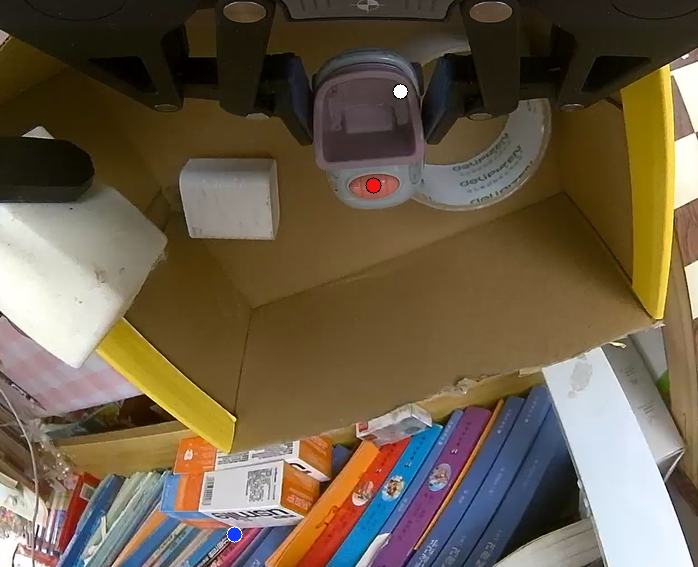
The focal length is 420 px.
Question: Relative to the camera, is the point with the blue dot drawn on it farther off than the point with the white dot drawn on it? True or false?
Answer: true

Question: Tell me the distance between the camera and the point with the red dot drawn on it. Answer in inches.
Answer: That's 5 inches.

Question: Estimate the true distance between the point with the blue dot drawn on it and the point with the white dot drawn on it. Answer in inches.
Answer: Close to 15 inches.

